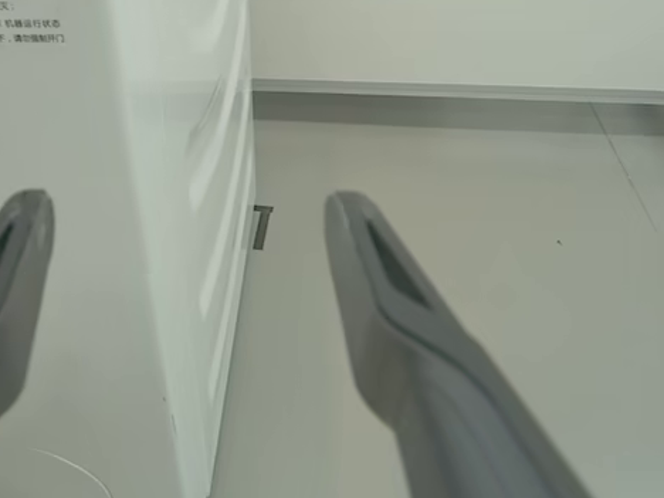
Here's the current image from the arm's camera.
At what distance from the camera does pixel (615, 30) appear? roughly 875 millimeters
What distance is the machine seen at (48, 135) from the camera at? roughly 273 millimeters
Pixel (176, 260) to pixel (376, 115), how far? roughly 677 millimeters
From the camera, how far is pixel (308, 144)? roughly 943 millimeters
